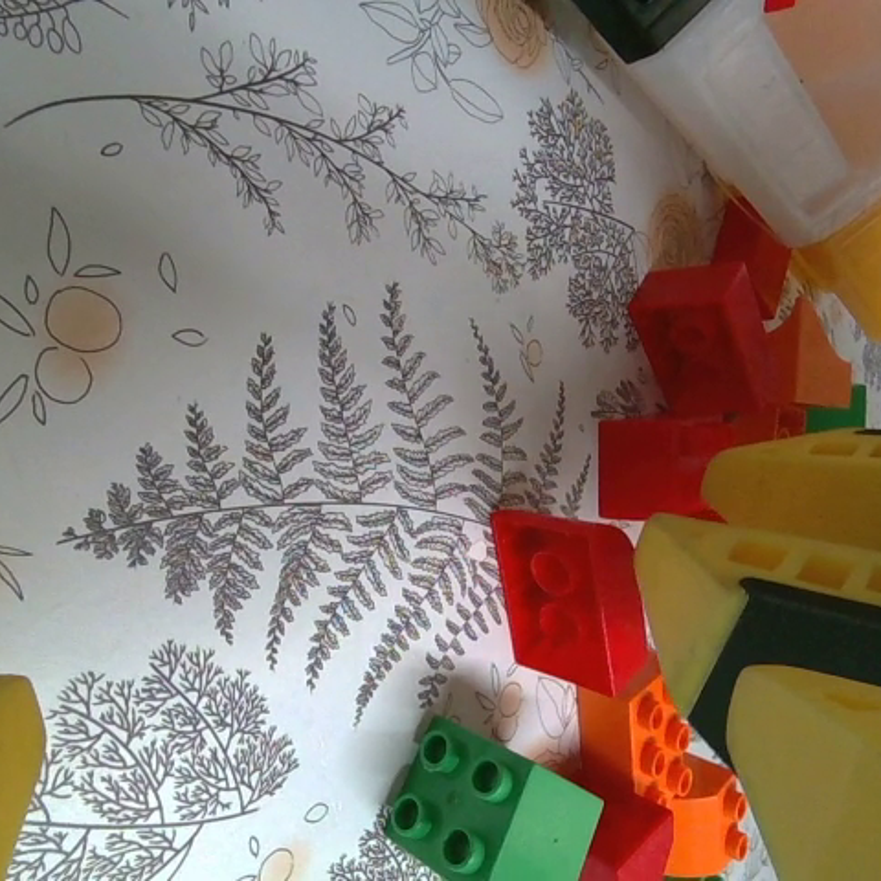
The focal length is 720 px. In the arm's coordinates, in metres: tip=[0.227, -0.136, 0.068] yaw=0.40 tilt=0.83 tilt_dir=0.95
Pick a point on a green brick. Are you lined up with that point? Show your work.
Green brick: at (478, 812)
Where the gripper would land if lowered vertically: (180, 612)
Gap right in the picture ≈ 0.060 m
Gap up in the picture ≈ -0.055 m
Picture right, in the arm's axes = (cos(yaw), sin(yaw)) = (cos(0.40), sin(0.40)) = (0.921, 0.389)
Picture up, in the arm's axes = (-sin(yaw), cos(yaw)) = (-0.389, 0.921)
Move = gap right × picture right + gap up × picture up = 0.060 × (0.921, 0.389) + (-0.055) × (-0.389, 0.921) = (0.077, -0.027) m
New position = tip + move = (0.227, -0.136) + (0.077, -0.027) = (0.304, -0.163) m
Length of the move = √(0.077² + (-0.027)²) = 0.082 m
Lined up (within 0.02 m)? 0.082 ≥ 0.02, so no
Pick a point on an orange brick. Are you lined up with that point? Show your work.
Orange brick: at (635, 735)
Where the gripper would land if lowered vertically: (180, 612)
Gap right in the picture ≈ 0.139 m
Gap up in the picture ≈ -0.064 m
Picture right, in the arm's axes = (cos(yaw), sin(yaw)) = (cos(0.40), sin(0.40)) = (0.921, 0.389)
Picture up, in the arm's axes = (-sin(yaw), cos(yaw)) = (-0.389, 0.921)
Move = gap right × picture right + gap up × picture up = 0.139 × (0.921, 0.389) + (-0.064) × (-0.389, 0.921) = (0.153, -0.005) m
New position = tip + move = (0.227, -0.136) + (0.153, -0.005) = (0.380, -0.141) m
Length of the move = √(0.153² + (-0.005)²) = 0.153 m
Lined up (within 0.02 m)? 0.153 ≥ 0.02, so no
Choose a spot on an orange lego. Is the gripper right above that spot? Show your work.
Orange lego: at (812, 377)
Where the gripper would land if lowered vertically: (180, 612)
Gap right in the picture ≈ 0.238 m
Gap up in the picture ≈ 0.046 m
Picture right, in the arm's axes = (cos(yaw), sin(yaw)) = (cos(0.40), sin(0.40)) = (0.921, 0.389)
Picture up, in the arm's axes = (-sin(yaw), cos(yaw)) = (-0.389, 0.921)
Move = gap right × picture right + gap up × picture up = 0.238 × (0.921, 0.389) + 0.046 × (-0.389, 0.921) = (0.201, 0.135) m
New position = tip + move = (0.227, -0.136) + (0.201, 0.135) = (0.428, -0.001) m
Length of the move = √(0.201² + 0.135²) = 0.242 m
Lined up (within 0.02 m)? 0.242 ≥ 0.02, so no
